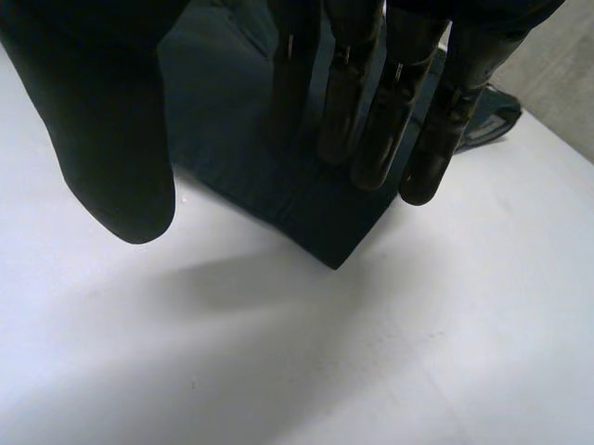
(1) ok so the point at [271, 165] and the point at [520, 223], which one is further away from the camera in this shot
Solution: point at [520, 223]
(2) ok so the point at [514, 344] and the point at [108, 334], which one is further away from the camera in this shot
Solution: point at [514, 344]
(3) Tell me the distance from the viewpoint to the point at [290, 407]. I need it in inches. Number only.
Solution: 5.3
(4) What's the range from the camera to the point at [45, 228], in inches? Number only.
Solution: 5.6
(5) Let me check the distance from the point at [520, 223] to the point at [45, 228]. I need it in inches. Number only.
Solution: 13.1
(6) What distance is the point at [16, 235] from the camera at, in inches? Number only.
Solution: 5.4
